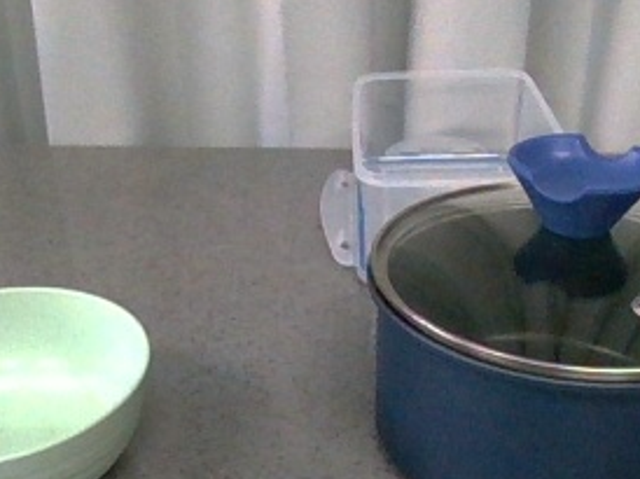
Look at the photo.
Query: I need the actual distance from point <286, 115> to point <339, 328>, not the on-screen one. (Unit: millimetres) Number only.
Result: 300
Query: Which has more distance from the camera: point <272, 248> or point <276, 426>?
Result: point <272, 248>
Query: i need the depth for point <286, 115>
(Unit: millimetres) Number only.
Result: 772
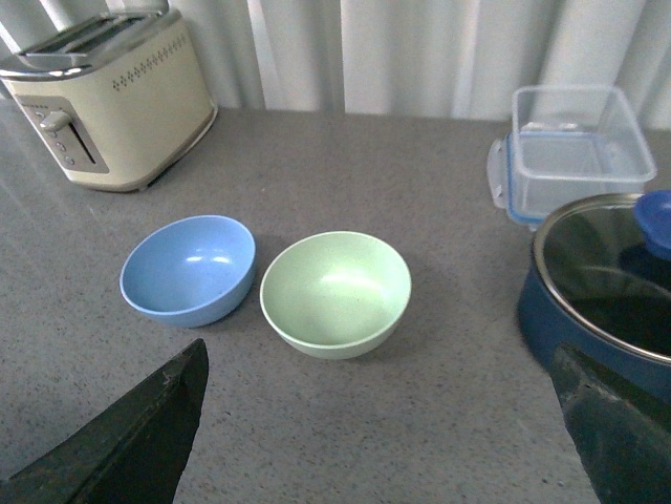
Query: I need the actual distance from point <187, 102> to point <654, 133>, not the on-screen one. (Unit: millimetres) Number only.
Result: 685
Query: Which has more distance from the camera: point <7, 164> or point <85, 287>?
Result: point <7, 164>
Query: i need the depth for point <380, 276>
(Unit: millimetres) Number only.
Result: 409
